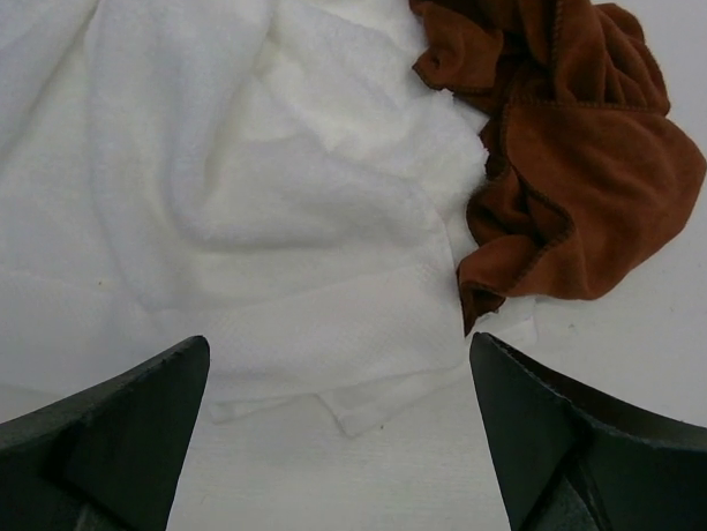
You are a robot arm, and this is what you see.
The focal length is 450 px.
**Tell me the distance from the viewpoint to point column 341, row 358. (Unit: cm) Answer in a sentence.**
In this image, the depth of point column 341, row 358 is roughly 30.7 centimetres.

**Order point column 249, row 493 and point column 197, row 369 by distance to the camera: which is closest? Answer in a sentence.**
Out of point column 249, row 493 and point column 197, row 369, closest to the camera is point column 197, row 369.

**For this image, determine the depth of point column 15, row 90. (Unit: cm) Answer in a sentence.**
The distance from the camera to point column 15, row 90 is 30.5 centimetres.

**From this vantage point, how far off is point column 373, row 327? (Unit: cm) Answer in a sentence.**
The range from the camera to point column 373, row 327 is 30.6 centimetres.

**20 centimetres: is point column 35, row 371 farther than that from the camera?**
Yes.

